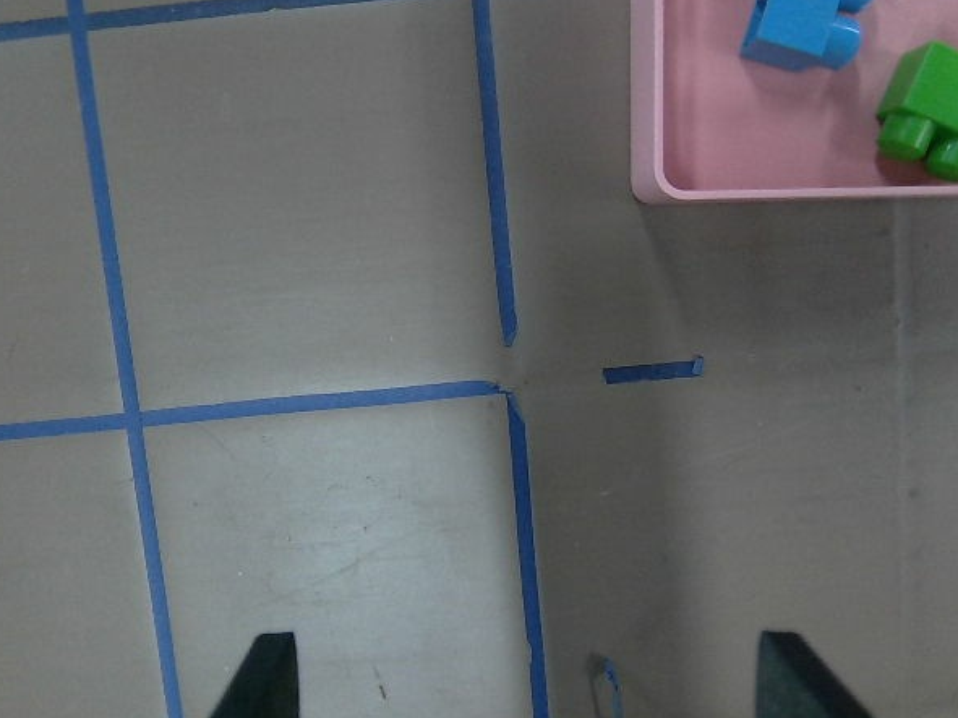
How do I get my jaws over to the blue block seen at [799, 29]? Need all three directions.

Right: 16.2 cm, up: 21.5 cm, forward: 27.4 cm.

